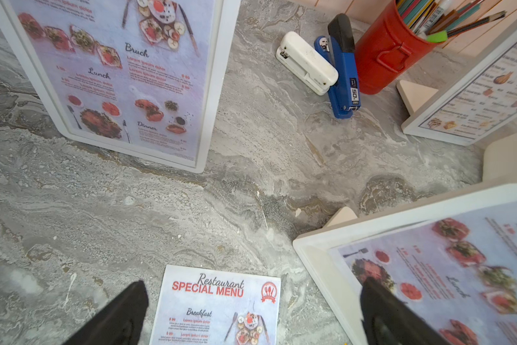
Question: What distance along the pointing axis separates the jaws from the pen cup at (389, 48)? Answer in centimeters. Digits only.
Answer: 28.8

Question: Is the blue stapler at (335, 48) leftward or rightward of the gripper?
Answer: right

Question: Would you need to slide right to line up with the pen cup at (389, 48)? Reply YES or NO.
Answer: YES

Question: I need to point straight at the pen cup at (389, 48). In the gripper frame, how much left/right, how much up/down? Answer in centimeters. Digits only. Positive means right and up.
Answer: [19.7, 8.4]

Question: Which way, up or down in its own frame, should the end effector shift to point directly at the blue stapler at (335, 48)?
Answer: up

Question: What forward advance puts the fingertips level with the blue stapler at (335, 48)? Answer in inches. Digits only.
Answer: 13.0

